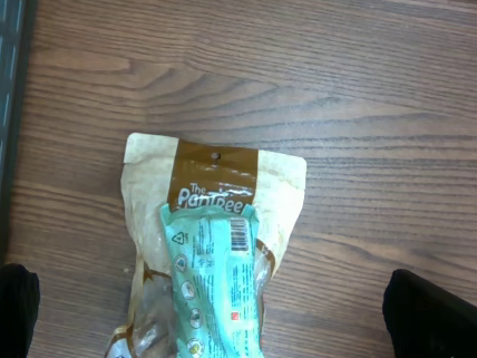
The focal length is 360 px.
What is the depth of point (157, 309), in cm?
28.6
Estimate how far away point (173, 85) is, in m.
0.318
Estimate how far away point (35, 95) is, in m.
0.319
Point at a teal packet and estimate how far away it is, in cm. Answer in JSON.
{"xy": [210, 233], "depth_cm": 26.6}
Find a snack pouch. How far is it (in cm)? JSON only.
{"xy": [200, 189], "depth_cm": 28.9}
